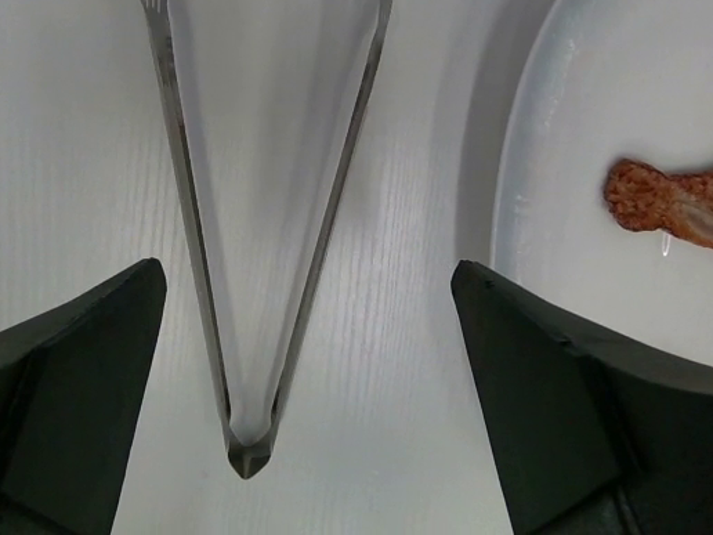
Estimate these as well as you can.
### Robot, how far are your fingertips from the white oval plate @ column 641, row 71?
19.7 cm

